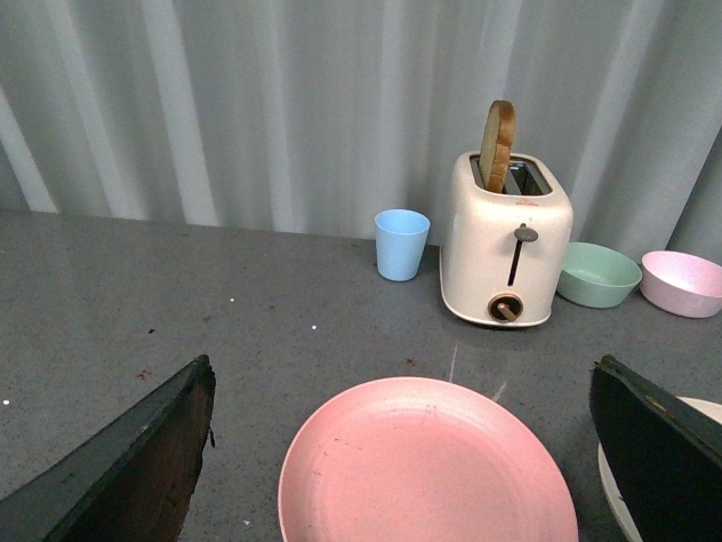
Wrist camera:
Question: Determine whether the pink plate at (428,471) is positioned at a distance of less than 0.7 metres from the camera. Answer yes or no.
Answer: yes

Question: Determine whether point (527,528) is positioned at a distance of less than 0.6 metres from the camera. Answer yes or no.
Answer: yes

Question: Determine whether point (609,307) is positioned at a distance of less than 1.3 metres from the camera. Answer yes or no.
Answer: yes

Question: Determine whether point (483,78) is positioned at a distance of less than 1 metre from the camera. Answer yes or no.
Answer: yes

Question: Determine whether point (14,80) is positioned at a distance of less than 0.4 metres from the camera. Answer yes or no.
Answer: no

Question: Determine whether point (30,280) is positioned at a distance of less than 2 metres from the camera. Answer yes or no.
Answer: yes

